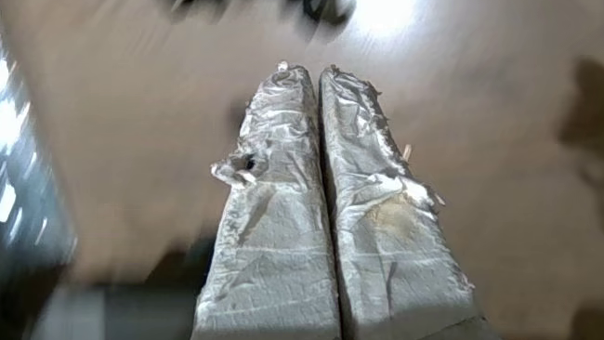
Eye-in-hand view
farther of point (95, 64) and point (597, 216) = Point (95, 64)
farther one between point (67, 124) and point (511, 202) = Point (67, 124)
nearer item, point (85, 263) vs point (201, 36) = Point (201, 36)
distance point (597, 216) to point (511, 202) = 92mm
measured distance point (201, 36) to point (520, 23) = 397mm
point (520, 23) distance to camera = 672mm
true distance point (95, 64) to point (67, 124) = 110mm
